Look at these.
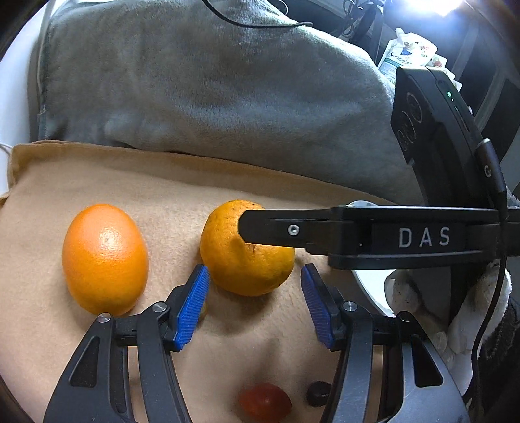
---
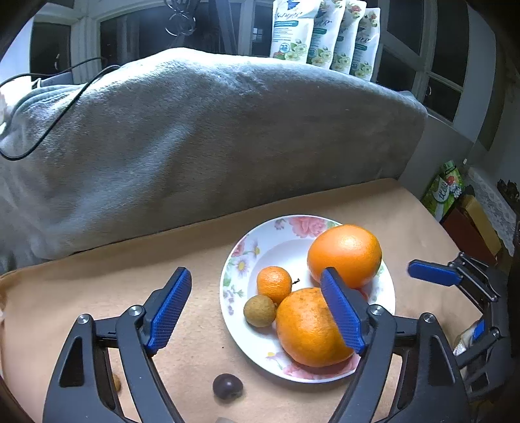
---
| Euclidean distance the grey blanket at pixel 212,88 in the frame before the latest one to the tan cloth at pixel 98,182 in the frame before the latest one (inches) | 6.7 |
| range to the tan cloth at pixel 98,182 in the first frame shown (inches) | 7.0 |
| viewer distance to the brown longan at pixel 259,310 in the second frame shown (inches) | 5.8 |
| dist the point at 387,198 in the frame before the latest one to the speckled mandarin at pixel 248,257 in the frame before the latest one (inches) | 15.0 |
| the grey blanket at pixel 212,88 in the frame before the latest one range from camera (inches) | 7.1 |
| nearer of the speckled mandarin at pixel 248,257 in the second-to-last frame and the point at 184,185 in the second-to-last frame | speckled mandarin at pixel 248,257 in the second-to-last frame |
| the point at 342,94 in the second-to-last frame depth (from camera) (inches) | 7.8 |
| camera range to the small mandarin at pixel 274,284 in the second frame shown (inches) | 6.6 |
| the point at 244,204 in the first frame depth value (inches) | 5.6 |
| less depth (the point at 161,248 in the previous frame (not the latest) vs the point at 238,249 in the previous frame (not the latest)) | point at 238,249 in the previous frame (not the latest) |
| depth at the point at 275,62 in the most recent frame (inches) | 5.9 |
